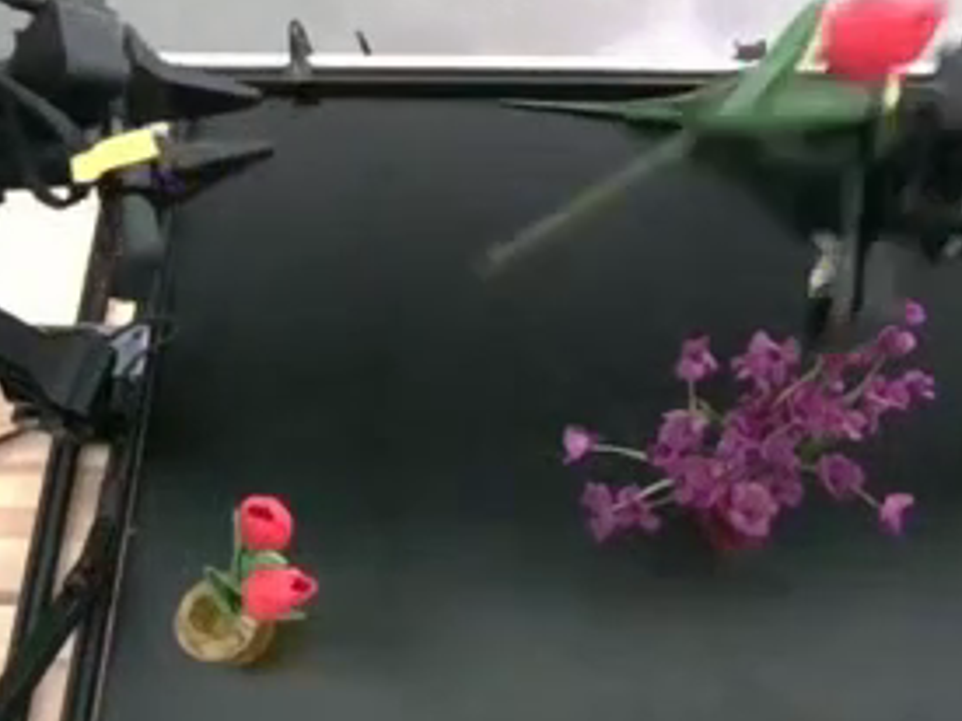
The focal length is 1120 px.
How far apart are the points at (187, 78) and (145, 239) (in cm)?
11.6
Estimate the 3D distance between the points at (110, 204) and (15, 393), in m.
0.438
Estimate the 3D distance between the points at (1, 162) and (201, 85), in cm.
11.3
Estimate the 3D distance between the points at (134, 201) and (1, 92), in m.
0.083
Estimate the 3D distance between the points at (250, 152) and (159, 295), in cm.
9.3
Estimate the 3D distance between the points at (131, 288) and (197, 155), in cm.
8.0
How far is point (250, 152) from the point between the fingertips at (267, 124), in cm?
2.9
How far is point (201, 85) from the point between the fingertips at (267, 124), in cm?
4.2
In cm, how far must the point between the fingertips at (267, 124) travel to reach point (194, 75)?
4.7
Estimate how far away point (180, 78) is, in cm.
60.4
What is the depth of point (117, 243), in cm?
53.3
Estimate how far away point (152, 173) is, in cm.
56.2
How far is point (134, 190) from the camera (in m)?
0.543
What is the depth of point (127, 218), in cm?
53.5
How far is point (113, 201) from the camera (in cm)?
54.0
